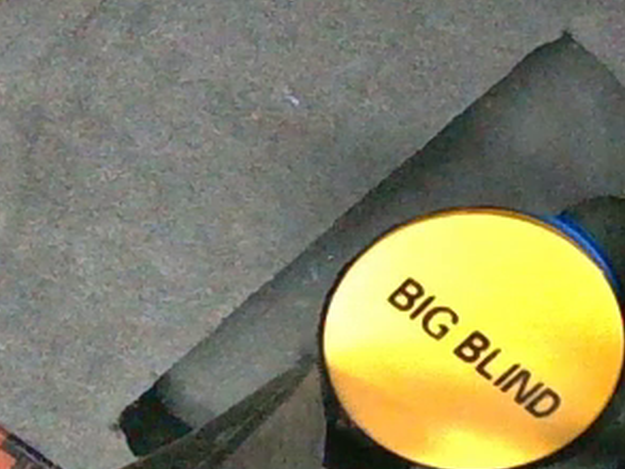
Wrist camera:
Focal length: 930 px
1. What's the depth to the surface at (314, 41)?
~11.5 cm.
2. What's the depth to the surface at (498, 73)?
~11.3 cm.
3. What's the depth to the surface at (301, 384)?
~14.0 cm.
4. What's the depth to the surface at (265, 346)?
~15.0 cm.
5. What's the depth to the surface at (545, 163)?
~12.9 cm.
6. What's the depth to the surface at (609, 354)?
~13.8 cm.
